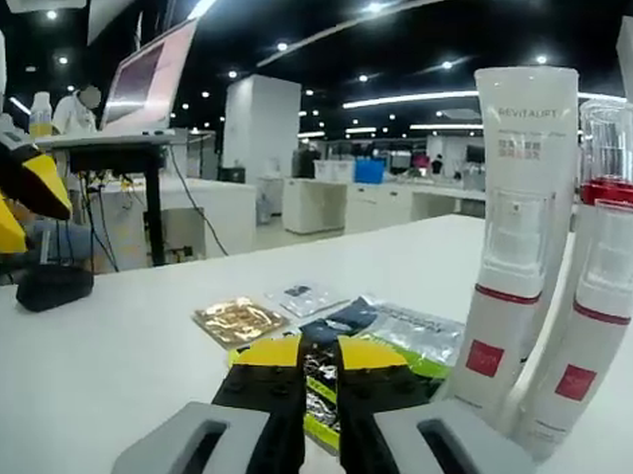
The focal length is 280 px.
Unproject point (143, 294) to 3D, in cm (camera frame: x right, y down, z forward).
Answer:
(-19.3, 6.8, 27.1)

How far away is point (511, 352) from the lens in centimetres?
9.3

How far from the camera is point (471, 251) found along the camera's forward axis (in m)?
0.489

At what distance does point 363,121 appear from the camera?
15.920 ft

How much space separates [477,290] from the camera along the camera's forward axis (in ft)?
0.341

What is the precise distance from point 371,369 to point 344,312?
7.09 inches

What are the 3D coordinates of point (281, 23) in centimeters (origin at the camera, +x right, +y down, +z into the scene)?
(-44.5, -262.1, 277.3)

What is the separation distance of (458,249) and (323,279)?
1.026 ft

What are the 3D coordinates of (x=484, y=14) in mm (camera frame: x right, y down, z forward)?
(1775, -2295, 1890)

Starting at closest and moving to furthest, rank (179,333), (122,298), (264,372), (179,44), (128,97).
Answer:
(264,372)
(179,333)
(122,298)
(179,44)
(128,97)

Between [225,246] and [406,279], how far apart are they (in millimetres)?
1760

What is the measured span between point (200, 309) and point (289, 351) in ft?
0.621

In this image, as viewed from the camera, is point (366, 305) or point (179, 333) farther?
point (366, 305)

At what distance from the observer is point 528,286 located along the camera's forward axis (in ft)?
0.290

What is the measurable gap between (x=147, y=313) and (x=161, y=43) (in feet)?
1.928

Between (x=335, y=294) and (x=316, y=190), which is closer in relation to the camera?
(x=335, y=294)

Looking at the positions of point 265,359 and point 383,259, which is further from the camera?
point 383,259

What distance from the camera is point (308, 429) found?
0.423ft

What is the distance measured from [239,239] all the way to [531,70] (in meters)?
2.031

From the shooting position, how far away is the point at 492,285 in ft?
0.321

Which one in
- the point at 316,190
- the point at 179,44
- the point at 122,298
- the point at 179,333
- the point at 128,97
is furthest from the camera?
the point at 316,190

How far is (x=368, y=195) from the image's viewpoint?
2870mm

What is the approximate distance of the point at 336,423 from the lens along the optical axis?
13.2cm
